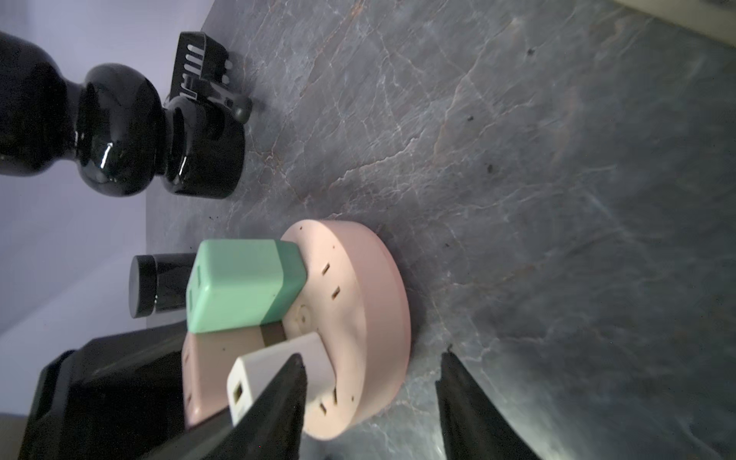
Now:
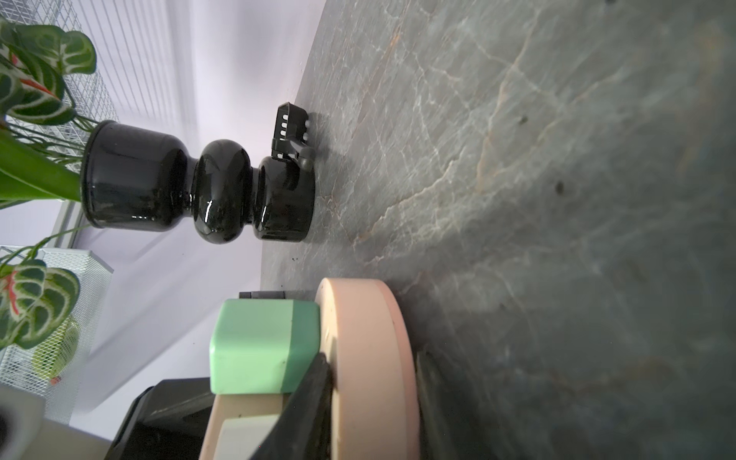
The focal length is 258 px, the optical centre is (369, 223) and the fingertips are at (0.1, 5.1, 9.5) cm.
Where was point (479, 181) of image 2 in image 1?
[435, 157]
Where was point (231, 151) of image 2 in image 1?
[133, 82]
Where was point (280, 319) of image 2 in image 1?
[267, 257]
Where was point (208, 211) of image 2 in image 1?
[107, 154]
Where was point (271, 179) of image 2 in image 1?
[191, 125]
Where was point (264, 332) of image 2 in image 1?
[254, 268]
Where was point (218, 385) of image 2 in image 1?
[200, 323]
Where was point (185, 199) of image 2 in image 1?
[67, 137]
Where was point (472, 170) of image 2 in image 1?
[430, 148]
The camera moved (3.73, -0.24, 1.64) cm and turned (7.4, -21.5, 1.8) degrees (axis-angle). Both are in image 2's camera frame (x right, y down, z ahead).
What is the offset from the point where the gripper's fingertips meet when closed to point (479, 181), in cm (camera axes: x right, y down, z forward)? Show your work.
Match in image 1: (435, 157)
Lens distortion: small
With the camera's turn undone = (435, 157) rotated by (-7.4, 21.5, -1.8) degrees = (549, 179)
Shift in x = 549 - 479 = 70 px
Pixels from centre = 549 - 369 = 180 px
Depth = (focal length × move right - pixels from centre × move ahead) / shift = (258 × 3.73 - 180 × 1.64) / 70 = (962.34 - 295.2) / 70 = 667.14 / 70 = 9.5 cm
Right of the camera = (x - centre x) × depth / focal length = (479 - 369) × 9.5 / 258 = 4.1 cm
Down from the camera = (y - centre y) × depth / focal length = (181 - 223) × 9.5 / 258 = -1.5 cm
From the fingertips = (right, down, depth) - fingertips = (4.1, -1.5, 9.5) - (0.1, 5.1, 9.5) = (4.0, -6.6, 0.0) cm
Between the fingers? no
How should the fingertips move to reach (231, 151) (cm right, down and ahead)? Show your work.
Match in image 1: (133, 82)
Lens distortion: small
With the camera's turn undone = (133, 82) rotated by (-7.4, 21.5, -1.8) degrees = (274, 151)
Shift in x = 274 - 231 = 43 px
Pixels from centre = 274 - 369 = -95 px
Depth = (focal length × move right - pixels from centre × move ahead) / shift = (258 × 3.73 - (-95) × 1.64) / 43 = (962.34 - (-155.8)) / 43 = 1118.14 / 43 = 26.0 cm
Right of the camera ≈ -14.0 cm
Down from the camera ≈ -6.8 cm
From the fingertips = (right, down, depth) - fingertips = (-14.0, -6.8, 26.0) - (0.1, 5.1, 9.5) = (-14.1, -11.9, 16.5) cm
Between the fingers? no
